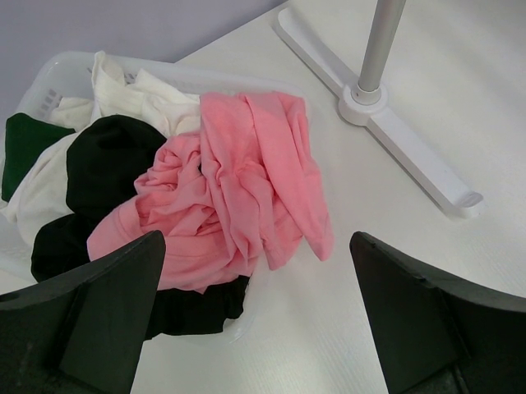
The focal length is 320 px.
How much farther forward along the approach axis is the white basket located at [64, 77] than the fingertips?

29.5 cm

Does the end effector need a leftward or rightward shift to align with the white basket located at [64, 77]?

left

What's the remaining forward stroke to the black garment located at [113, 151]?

13.7 cm

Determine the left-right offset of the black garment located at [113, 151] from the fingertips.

13.5 cm to the left

